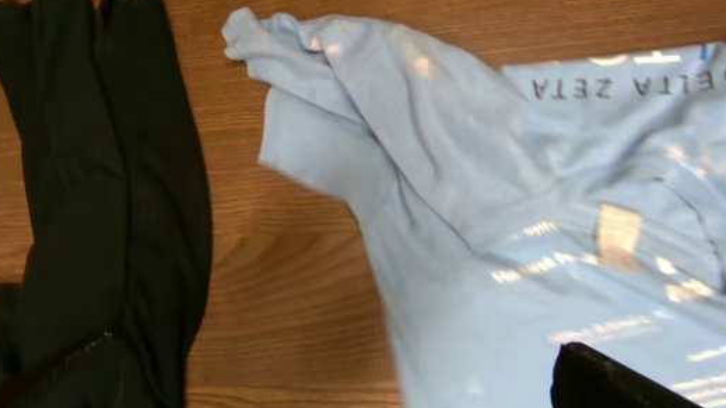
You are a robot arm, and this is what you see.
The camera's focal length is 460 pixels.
In camera coordinates, the point at (189, 73) has a depth of 14.9 inches.
As the crow flies, the point at (86, 257) to the point at (462, 255) is 12.0 inches.
From the look of it, the point at (361, 264) is 14.4 inches from the camera.
